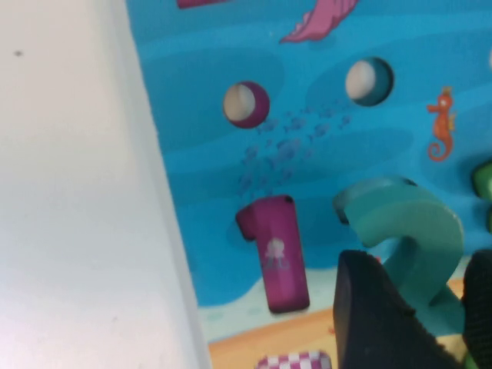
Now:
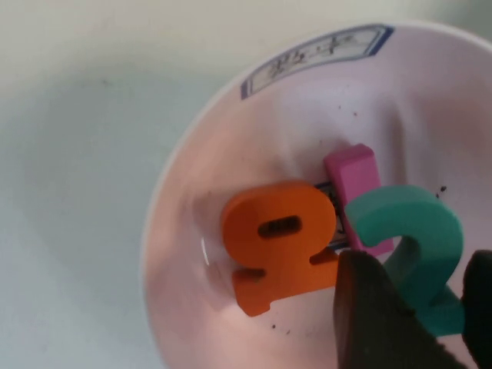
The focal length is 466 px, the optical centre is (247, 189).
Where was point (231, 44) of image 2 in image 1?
out of view
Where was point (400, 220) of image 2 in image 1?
moved
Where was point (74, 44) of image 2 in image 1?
out of view
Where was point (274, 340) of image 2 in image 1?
out of view
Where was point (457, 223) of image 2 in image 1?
moved
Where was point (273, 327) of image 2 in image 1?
out of view
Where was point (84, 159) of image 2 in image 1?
out of view
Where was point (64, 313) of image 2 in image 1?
out of view
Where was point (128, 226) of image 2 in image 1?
out of view
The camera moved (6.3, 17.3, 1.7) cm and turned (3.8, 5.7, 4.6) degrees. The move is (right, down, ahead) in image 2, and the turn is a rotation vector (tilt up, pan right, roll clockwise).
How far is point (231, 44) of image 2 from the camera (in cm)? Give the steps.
In image 1: out of view, so can't triangulate
Depth by eye ≈ 15.3 cm
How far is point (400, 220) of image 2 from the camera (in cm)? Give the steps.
In image 1: it moved, so can't triangulate
Depth by eye ≈ 11.1 cm
